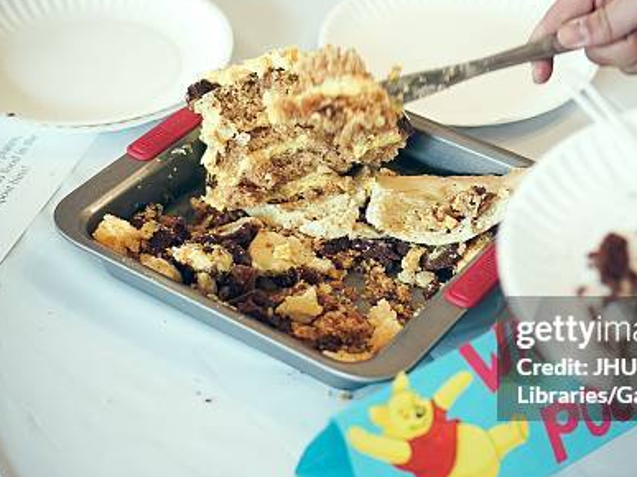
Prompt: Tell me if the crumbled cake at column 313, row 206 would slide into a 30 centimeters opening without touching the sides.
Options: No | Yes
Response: Yes

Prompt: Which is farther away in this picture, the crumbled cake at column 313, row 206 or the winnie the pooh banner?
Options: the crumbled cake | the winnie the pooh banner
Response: the crumbled cake

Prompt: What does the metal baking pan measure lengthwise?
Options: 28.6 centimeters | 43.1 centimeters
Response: 28.6 centimeters

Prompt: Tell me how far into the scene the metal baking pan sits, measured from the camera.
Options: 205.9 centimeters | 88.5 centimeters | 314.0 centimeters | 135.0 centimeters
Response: 88.5 centimeters

